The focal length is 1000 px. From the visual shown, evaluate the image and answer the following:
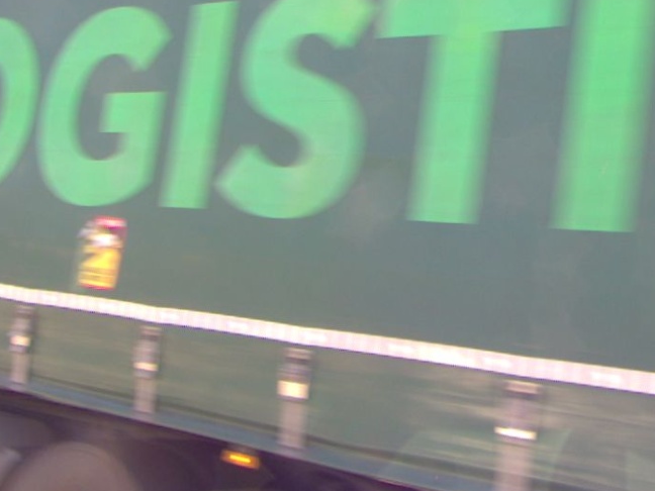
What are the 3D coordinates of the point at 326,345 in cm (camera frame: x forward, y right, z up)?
(299, 0, -29)

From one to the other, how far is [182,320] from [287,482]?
0.89m

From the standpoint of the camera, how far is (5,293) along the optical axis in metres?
4.02

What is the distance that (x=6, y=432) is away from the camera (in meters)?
4.38

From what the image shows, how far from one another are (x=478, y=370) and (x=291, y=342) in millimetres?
683

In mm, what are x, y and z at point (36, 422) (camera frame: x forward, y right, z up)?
(4647, -1268, -774)

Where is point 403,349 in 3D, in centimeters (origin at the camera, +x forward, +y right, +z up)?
(281, 22, -28)

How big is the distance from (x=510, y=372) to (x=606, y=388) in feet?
1.01

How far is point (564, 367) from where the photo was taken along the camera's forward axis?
2.44 metres

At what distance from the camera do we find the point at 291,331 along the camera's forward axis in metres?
3.11

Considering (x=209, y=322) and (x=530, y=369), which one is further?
(x=209, y=322)

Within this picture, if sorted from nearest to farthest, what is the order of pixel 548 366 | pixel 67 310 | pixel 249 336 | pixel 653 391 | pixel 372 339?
pixel 653 391
pixel 548 366
pixel 372 339
pixel 249 336
pixel 67 310

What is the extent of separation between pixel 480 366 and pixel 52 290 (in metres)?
1.77

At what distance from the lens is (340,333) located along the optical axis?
2926 millimetres

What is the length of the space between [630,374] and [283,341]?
1.16 metres

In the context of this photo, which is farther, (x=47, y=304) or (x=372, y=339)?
(x=47, y=304)

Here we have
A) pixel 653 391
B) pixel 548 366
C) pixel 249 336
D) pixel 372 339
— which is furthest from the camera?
pixel 249 336

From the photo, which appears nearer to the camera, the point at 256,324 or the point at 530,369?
the point at 530,369

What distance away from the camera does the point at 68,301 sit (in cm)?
377

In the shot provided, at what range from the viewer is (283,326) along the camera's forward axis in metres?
3.12

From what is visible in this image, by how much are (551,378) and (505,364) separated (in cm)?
14

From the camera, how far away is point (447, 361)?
2.70 meters

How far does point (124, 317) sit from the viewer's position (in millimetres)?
3562
